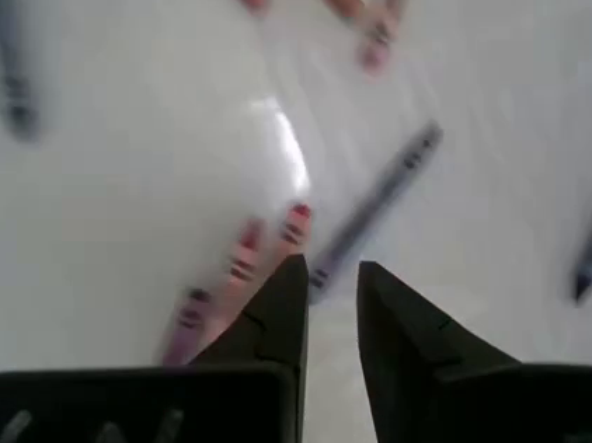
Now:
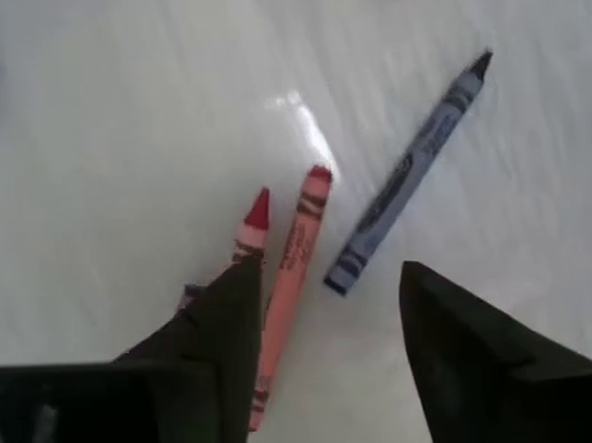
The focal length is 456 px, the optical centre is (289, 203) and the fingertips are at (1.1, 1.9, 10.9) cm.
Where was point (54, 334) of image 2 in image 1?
[79, 325]
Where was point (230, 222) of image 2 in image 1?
[228, 242]
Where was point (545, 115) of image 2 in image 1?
[477, 180]
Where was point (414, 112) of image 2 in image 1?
[378, 168]
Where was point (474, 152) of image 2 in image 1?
[423, 202]
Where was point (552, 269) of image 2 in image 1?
[471, 298]
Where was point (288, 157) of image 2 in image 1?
[278, 195]
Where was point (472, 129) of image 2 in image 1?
[422, 185]
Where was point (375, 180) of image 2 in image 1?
[344, 218]
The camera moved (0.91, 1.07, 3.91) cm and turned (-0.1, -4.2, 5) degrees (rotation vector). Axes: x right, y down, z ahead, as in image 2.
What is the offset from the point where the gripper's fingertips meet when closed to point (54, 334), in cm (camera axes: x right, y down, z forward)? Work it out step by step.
Match in image 1: (79, 325)
Lens distortion: small
With the camera's turn undone = (79, 325) rotated by (0.1, 4.2, -5) degrees = (129, 336)
Shift in x = 129 - 54 = 75 px
Pixels from centre = 129 - 289 = -160 px
Depth = (focal length * move right - pixels from centre * move ahead) / shift = (456 * 0.91 - (-160) * 3.91) / 75 = (414.96 - (-625.6)) / 75 = 1040.56 / 75 = 13.9 cm
Right of the camera = (x - centre x) * depth / focal length = (54 - 289) * 13.9 / 456 = -7.2 cm
Down from the camera = (y - centre y) * depth / focal length = (334 - 203) * 13.9 / 456 = 4.0 cm
Offset = (right, down, depth) - fingertips = (-7.2, 4.0, 13.9) - (1.1, 1.9, 10.9) = (-8.3, 2.1, 3.0) cm
Between the fingers? no
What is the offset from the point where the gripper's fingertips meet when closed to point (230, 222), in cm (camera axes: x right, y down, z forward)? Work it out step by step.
Match in image 1: (228, 242)
Lens distortion: small
With the camera's turn undone = (228, 242) rotated by (0.1, 4.2, -5) degrees = (265, 245)
Shift in x = 265 - 230 = 35 px
Pixels from centre = 265 - 289 = -24 px
Depth = (focal length * move right - pixels from centre * move ahead) / shift = (456 * 0.91 - (-24) * 3.91) / 35 = (414.96 - (-93.84)) / 35 = 508.8 / 35 = 14.5 cm
Right of the camera = (x - centre x) * depth / focal length = (230 - 289) * 14.5 / 456 = -1.9 cm
Down from the camera = (y - centre y) * depth / focal length = (222 - 203) * 14.5 / 456 = 0.6 cm
Offset = (right, down, depth) - fingertips = (-1.9, 0.6, 14.5) - (1.1, 1.9, 10.9) = (-3.0, -1.3, 3.6) cm
Between the fingers? no
